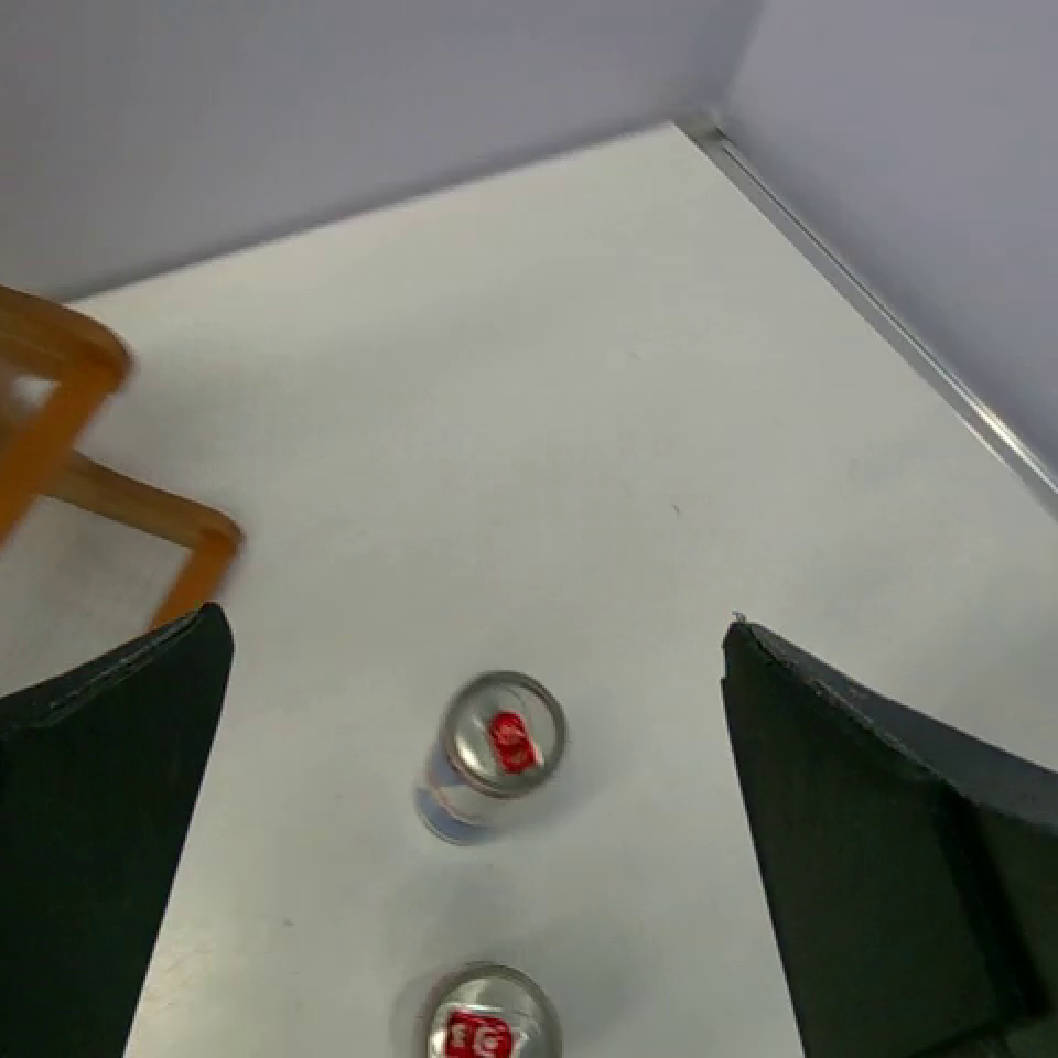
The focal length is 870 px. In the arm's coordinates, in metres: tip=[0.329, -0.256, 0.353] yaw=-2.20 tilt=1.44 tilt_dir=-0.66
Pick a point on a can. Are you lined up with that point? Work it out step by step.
Can: pixel (499, 748)
Where the gripper would land if lowered vertically: (368, 914)
Gap right in the image ~ 0.042 m
Gap up in the image ~ 0.048 m
Image right, in the arm's axes = (cos(yaw), sin(yaw)) = (cos(-2.20), sin(-2.20)) = (-0.589, -0.808)
Image up, in the arm's axes = (-sin(yaw), cos(yaw)) = (0.808, -0.589)
Move = gap right * image right + gap up * image up = 0.042 * (-0.589, -0.808) + 0.048 * (0.808, -0.589) = (0.014, -0.062) m
Target = tip + move = (0.329, -0.256) + (0.014, -0.062) = (0.343, -0.318) m
Distance to move = sqrt(0.014**2 + (-0.062)**2) = 0.064 m
Lined up (within 0.02 m)? 0.064 >= 0.02, so no
